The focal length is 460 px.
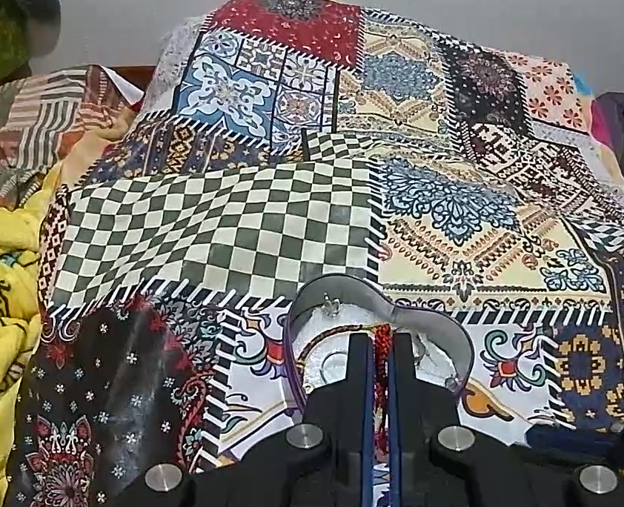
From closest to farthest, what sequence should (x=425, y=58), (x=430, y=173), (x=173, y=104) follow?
(x=430, y=173)
(x=173, y=104)
(x=425, y=58)

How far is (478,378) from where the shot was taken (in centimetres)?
24.7

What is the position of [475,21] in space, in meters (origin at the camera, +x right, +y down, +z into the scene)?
(0.516, -0.766, 1.286)

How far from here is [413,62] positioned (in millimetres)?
666

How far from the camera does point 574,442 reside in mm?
177

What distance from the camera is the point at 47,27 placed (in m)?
1.31

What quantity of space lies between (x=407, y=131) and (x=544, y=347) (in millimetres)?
397

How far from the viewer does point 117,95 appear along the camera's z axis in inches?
33.25

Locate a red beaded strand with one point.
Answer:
(382, 370)

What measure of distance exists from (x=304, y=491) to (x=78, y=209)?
13.26 inches

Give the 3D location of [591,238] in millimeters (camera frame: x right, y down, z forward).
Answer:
(235, -11, 335)

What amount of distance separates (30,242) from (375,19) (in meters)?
0.64

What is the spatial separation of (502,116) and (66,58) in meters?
1.53

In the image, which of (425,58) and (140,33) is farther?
(140,33)

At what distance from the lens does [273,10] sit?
651 mm

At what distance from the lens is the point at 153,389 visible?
23.6cm

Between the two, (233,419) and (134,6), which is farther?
(134,6)

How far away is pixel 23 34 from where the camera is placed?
1.26 metres
